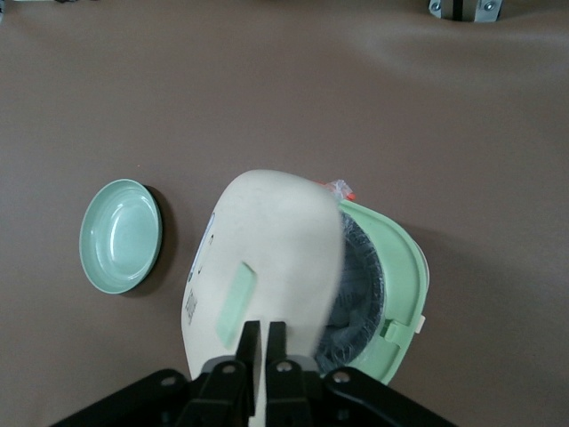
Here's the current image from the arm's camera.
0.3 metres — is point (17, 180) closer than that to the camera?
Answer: Nope
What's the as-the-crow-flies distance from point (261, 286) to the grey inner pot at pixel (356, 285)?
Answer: Between point (261, 286) and the grey inner pot at pixel (356, 285), the distance is 0.082 metres.
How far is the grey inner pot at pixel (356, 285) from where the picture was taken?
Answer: The photo places the grey inner pot at pixel (356, 285) at a depth of 0.242 metres.
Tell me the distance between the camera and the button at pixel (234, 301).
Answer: The distance between the camera and the button at pixel (234, 301) comes out to 0.194 metres.
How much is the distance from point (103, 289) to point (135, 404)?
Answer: From point (103, 289) to point (135, 404) it is 0.563 metres.
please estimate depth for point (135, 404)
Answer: The distance between the lens and point (135, 404) is 0.091 metres.
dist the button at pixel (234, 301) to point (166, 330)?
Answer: Going straight from the button at pixel (234, 301) to point (166, 330) covers 0.409 metres.
